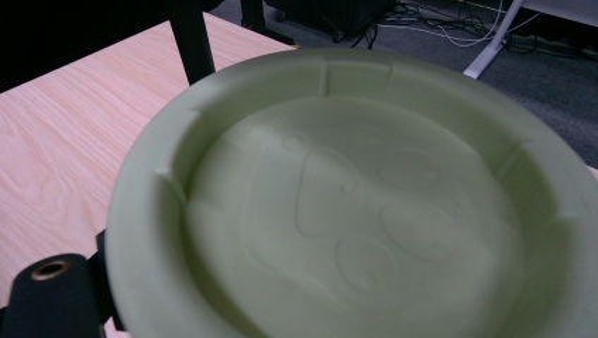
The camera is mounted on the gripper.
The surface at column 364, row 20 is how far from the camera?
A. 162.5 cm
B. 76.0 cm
A. 162.5 cm
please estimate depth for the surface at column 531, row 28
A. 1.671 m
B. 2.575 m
A. 1.671 m
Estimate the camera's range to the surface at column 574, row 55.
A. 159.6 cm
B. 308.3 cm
A. 159.6 cm
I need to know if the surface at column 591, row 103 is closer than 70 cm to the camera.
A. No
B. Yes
A. No
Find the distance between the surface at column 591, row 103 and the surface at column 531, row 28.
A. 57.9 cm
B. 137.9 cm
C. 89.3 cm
A. 57.9 cm
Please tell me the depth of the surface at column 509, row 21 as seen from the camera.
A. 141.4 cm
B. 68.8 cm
A. 141.4 cm
